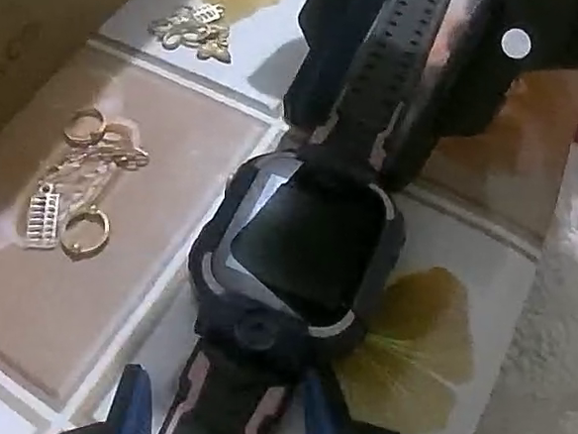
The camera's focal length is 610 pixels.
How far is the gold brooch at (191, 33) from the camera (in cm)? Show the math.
Physical span ≈ 2.5 cm
Opposite edges: (151, 33), (229, 33)
Span in pixels = 229 - 151 = 78 px
Distance from the camera = focal length · physical span / span in pixels = 610 · 2.5 / 78 = 19.6 cm
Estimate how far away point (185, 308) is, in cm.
14.2
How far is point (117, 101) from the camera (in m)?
0.175
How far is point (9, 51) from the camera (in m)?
0.156
